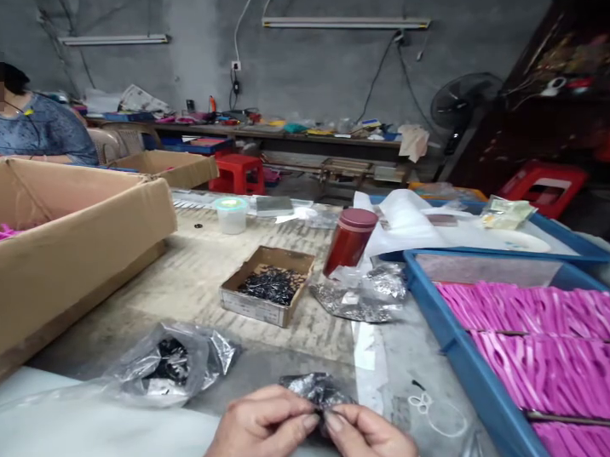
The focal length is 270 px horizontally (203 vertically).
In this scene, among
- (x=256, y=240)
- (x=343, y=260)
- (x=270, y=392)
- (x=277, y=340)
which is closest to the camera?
(x=270, y=392)

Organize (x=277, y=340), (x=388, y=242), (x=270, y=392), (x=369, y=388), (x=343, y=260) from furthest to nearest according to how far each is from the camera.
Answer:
(x=388, y=242) → (x=343, y=260) → (x=277, y=340) → (x=369, y=388) → (x=270, y=392)

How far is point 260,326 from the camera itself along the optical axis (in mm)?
417

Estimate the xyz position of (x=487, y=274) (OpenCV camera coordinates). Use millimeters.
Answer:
(350, 118, 572)

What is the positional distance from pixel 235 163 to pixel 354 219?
1.783m

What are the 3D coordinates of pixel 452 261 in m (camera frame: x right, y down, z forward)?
(0.276, 0.085, 0.551)

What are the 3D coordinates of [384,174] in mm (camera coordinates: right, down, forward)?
(760, -696, 2741)

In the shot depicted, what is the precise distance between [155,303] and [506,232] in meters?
0.870

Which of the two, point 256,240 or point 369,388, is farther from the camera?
point 256,240

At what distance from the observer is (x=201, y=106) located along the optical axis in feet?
9.575

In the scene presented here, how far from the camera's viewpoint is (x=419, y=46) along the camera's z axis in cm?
215.1

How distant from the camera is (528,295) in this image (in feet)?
1.494

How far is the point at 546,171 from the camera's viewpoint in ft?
7.121

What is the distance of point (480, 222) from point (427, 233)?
27.1cm

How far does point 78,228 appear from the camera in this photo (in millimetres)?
285

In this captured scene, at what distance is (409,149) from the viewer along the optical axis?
2208 millimetres

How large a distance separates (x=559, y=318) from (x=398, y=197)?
449 millimetres

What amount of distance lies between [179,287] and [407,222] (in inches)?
21.79

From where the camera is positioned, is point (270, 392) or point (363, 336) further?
point (363, 336)

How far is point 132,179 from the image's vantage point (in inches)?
16.63

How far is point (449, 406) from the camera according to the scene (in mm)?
343

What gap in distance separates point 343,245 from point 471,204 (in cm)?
53.1
